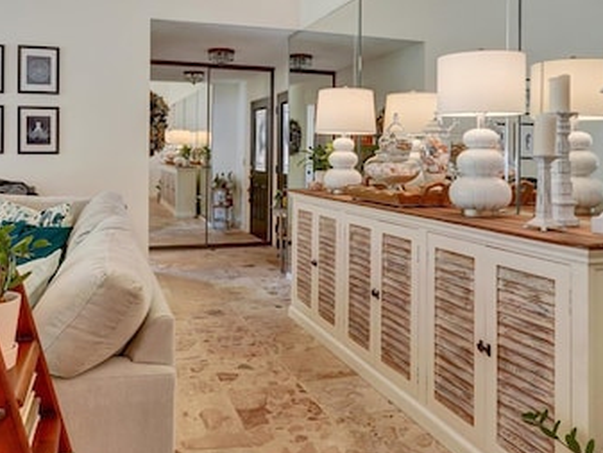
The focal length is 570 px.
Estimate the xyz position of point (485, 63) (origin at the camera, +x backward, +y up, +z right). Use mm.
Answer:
(-2124, 619, 692)

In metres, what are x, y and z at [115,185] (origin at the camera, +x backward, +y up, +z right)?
(-4.97, 0.38, -1.66)

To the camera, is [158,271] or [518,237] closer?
[518,237]

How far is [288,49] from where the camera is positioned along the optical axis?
18.5ft

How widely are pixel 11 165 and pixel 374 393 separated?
142 inches

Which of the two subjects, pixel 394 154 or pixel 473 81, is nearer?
pixel 473 81

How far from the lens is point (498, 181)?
7.35ft

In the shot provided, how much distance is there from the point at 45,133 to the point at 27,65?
593 mm

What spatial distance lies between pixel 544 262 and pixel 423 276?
72 cm

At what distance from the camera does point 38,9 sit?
4.60 m

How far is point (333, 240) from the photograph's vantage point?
341 centimetres

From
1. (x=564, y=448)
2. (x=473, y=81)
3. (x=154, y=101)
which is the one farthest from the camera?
(x=154, y=101)

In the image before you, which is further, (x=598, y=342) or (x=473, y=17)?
(x=473, y=17)

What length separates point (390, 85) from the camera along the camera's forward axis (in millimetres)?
3710

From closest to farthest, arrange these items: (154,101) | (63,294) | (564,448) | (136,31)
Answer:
(63,294), (564,448), (136,31), (154,101)

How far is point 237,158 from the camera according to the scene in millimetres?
7556

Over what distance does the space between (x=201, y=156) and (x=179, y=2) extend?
262 centimetres

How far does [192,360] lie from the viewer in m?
3.29

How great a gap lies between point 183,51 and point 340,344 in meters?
4.32

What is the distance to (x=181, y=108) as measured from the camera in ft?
24.4

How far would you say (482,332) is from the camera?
6.99ft

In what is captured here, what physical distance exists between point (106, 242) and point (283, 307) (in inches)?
102

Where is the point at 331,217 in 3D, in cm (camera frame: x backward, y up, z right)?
(-341, 6, 17)
